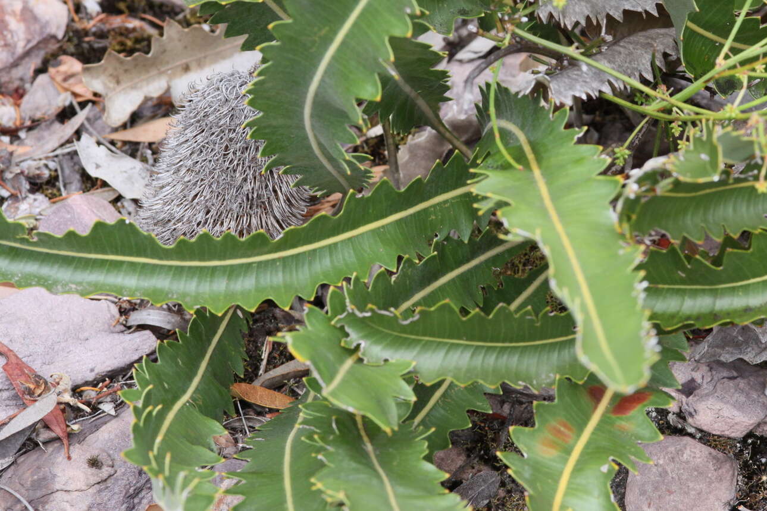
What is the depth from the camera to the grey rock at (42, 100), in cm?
159.0
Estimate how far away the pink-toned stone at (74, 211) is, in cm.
152.5
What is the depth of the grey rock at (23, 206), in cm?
155.1
